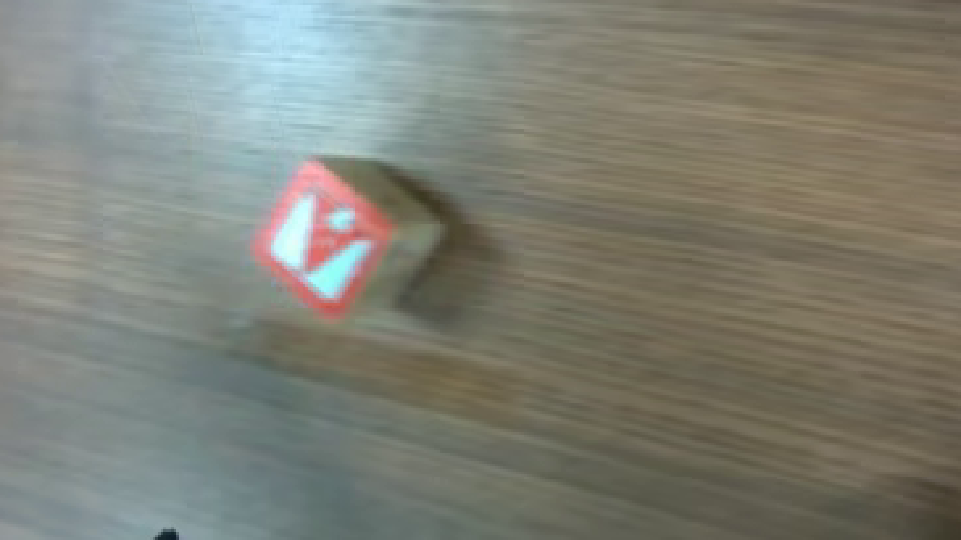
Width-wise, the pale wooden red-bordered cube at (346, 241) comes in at 4.1 centimetres.
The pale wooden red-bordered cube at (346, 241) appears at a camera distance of 20.9 centimetres.
